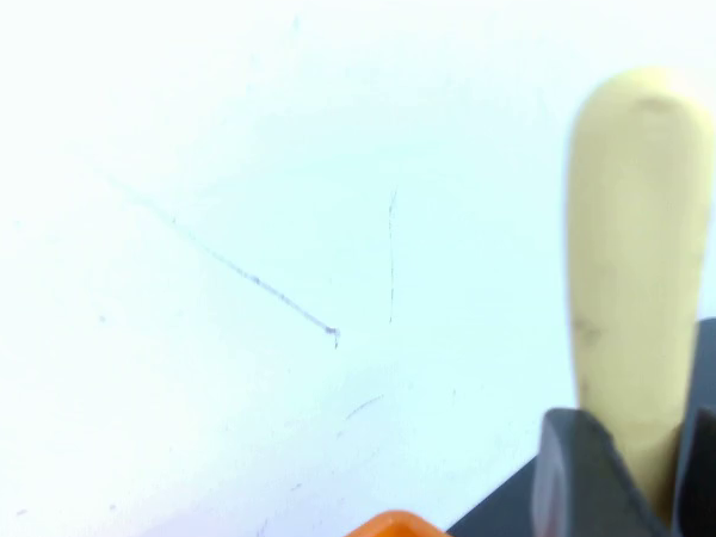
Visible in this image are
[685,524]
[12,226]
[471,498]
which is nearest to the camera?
[685,524]

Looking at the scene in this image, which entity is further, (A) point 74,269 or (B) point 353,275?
(B) point 353,275

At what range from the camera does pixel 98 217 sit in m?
0.238

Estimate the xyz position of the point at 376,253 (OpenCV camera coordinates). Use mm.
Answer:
(9, -7, 339)

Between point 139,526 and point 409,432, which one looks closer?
point 139,526

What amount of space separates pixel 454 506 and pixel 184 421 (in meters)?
0.204

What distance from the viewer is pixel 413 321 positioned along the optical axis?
14.50 inches

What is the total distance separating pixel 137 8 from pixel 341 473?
8.92 inches

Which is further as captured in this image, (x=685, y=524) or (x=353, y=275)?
(x=353, y=275)

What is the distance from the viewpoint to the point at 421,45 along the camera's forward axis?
32.5 centimetres

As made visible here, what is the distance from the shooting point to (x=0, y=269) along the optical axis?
0.724 ft

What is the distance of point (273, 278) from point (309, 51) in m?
0.091

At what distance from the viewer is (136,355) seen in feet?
0.851

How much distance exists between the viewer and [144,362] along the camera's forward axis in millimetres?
262

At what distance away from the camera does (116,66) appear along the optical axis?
0.230m

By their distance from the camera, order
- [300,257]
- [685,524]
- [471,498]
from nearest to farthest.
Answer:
[685,524] < [300,257] < [471,498]

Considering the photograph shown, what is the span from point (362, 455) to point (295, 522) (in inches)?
1.85

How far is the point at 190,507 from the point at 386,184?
0.163 m

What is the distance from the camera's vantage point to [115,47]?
229 mm

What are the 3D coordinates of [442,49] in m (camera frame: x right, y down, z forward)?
(0.039, -0.101, 0.334)

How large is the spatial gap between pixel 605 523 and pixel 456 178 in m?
0.300

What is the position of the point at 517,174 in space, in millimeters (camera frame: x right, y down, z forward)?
(89, -53, 405)

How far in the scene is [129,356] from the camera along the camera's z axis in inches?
10.12
